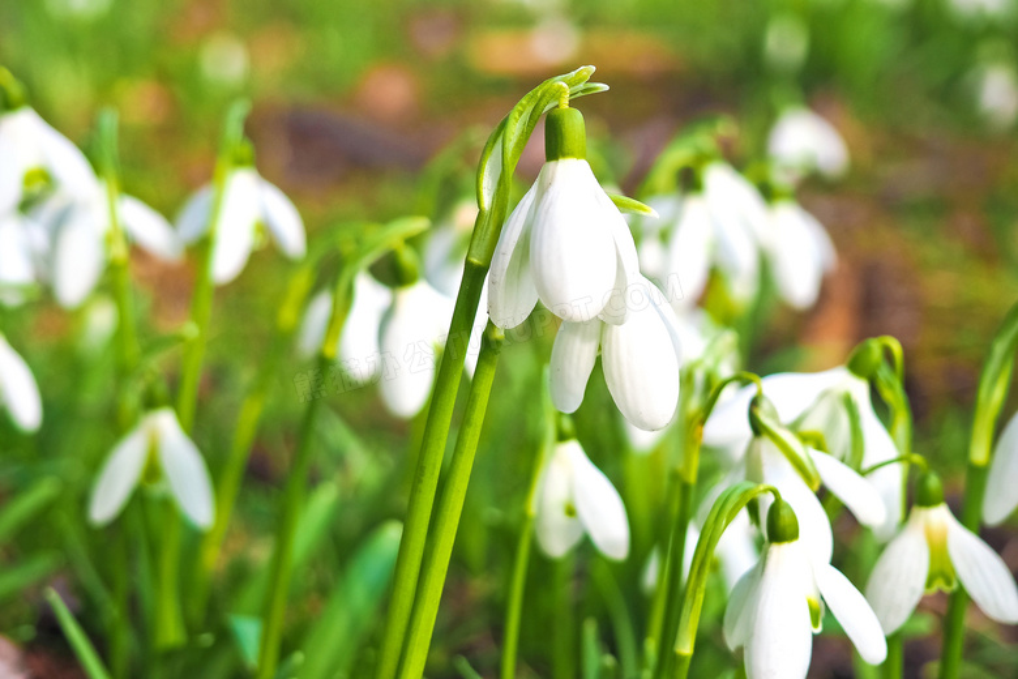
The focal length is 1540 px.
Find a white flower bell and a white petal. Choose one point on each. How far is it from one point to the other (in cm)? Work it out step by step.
White flower bell: at (561, 239), depth ≈ 18.6 cm
White petal: at (572, 242), depth ≈ 18.6 cm
Difference in the image plane ≈ 0.1 cm
Depth difference = 18.6 - 18.6 = 0.0 cm
Distance = sqrt(difference in the image plane^2 + depth difference^2) = sqrt(0.1^2 + 0.0^2) = 0.1 cm
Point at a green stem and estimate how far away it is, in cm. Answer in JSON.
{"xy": [286, 545], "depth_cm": 25.9}
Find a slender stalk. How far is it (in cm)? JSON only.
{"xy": [449, 509], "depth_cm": 20.5}
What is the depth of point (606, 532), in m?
0.25
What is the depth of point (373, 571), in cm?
27.9
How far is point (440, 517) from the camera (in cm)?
20.6
